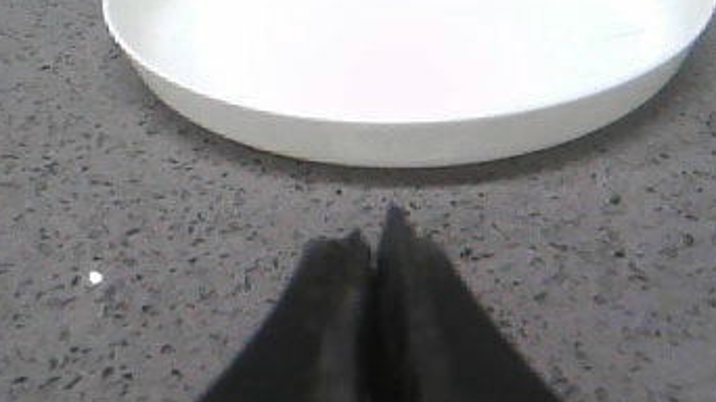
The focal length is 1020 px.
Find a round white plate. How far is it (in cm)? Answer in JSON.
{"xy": [409, 11], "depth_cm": 34.1}
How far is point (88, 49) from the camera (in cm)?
32.8
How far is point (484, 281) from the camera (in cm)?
22.0
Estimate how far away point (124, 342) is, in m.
0.207
